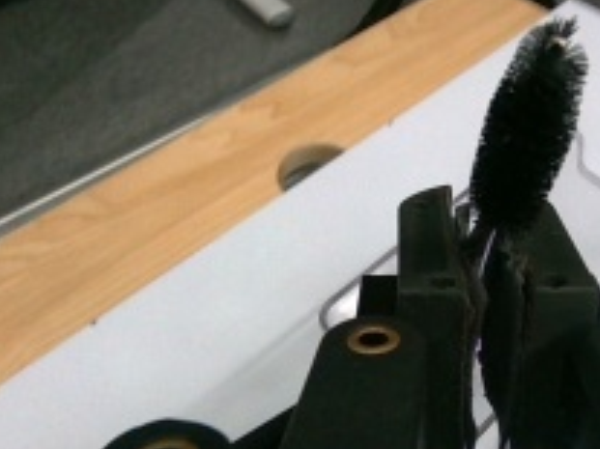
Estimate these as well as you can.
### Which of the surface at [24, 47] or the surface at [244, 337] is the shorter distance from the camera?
surface at [244, 337]

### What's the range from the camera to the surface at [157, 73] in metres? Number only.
1.47

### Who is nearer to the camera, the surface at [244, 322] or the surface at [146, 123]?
surface at [244, 322]

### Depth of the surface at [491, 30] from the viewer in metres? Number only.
0.47

